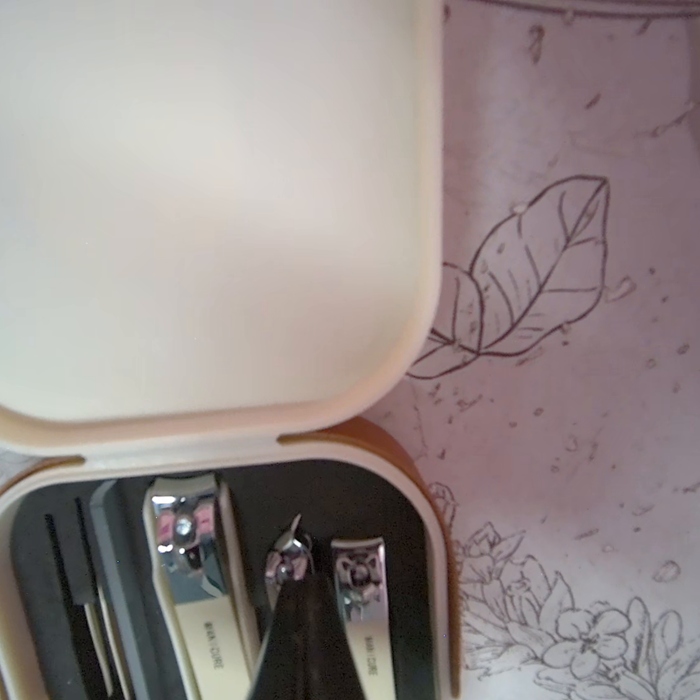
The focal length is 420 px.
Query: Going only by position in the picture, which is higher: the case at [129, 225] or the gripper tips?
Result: In the picture, the case at [129, 225] appears higher than the gripper tips.
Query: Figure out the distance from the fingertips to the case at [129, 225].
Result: Looks like 82 millimetres.
